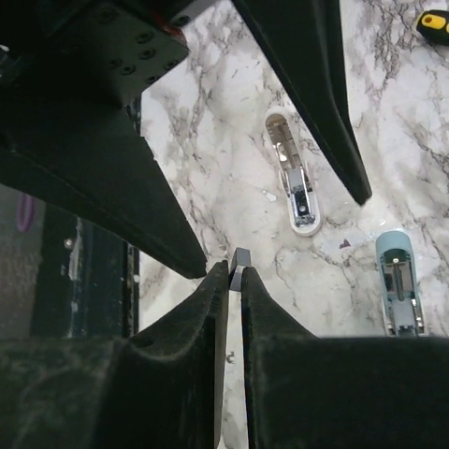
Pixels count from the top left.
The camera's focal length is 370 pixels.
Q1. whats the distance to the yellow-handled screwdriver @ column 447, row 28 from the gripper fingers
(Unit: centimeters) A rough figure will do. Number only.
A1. 33

